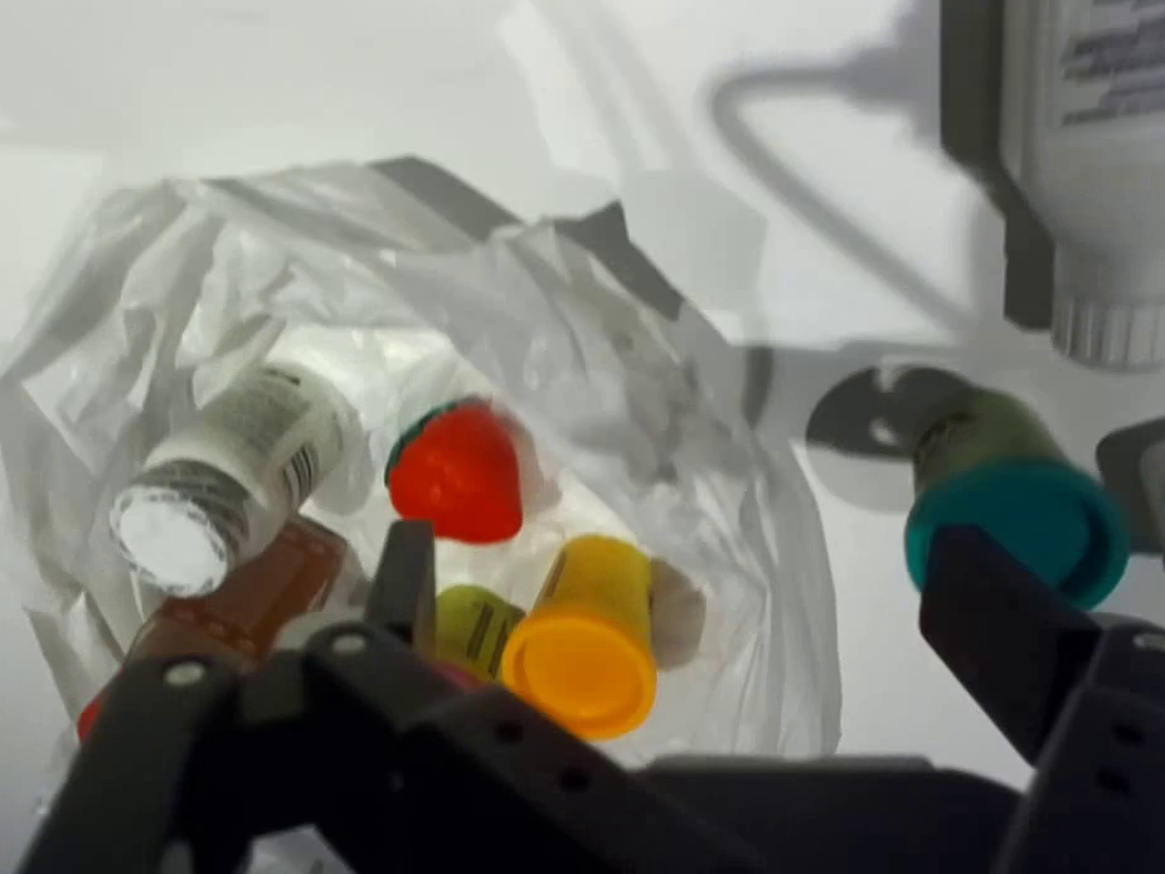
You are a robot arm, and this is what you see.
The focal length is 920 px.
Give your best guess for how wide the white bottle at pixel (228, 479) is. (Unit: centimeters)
approx. 4.2 cm
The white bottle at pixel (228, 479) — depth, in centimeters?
approx. 27.6 cm
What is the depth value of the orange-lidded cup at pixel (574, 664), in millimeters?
approx. 299 mm
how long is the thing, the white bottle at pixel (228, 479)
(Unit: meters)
approx. 0.089 m
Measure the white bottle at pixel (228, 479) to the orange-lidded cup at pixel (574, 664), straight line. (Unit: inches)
approx. 4.9 in
